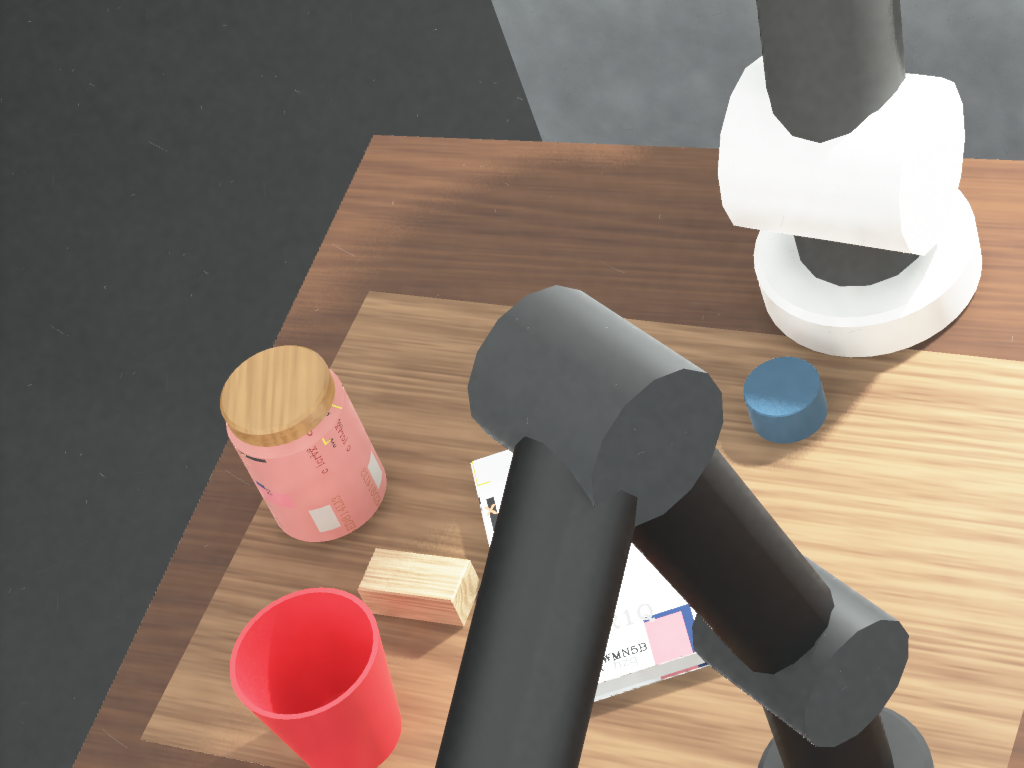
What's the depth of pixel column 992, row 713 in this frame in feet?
Pixel column 992, row 713 sits about 4.2 ft away.

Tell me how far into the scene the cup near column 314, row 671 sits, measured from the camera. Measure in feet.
It's roughly 4.5 ft from the lens.

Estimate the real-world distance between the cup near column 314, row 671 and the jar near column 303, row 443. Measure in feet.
Around 0.4 ft, point to point.

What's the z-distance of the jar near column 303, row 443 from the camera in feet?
4.6 ft, roughly.

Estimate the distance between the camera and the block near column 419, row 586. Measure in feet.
Depth: 4.6 ft.

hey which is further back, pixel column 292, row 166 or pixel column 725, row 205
Pixel column 292, row 166 is further away.

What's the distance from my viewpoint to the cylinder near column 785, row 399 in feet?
4.6 ft.

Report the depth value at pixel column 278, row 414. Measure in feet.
The depth is 4.6 ft.

